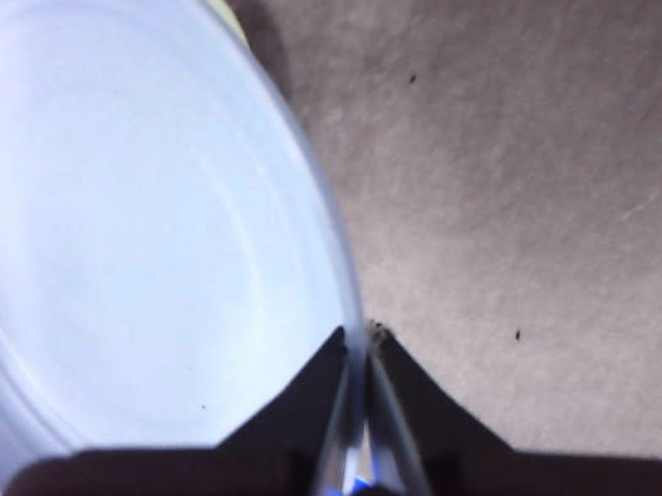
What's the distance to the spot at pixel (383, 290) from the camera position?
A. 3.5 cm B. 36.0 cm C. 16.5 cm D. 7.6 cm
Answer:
B. 36.0 cm
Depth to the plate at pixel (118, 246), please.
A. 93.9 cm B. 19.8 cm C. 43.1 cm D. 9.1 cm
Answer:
B. 19.8 cm
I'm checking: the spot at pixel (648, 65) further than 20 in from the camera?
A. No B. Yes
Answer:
A. No
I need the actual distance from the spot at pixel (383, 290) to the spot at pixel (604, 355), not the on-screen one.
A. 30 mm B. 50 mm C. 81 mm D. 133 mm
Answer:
D. 133 mm
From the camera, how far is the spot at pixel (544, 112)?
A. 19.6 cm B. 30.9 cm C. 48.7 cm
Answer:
B. 30.9 cm
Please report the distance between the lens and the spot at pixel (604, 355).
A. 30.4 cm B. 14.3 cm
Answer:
A. 30.4 cm
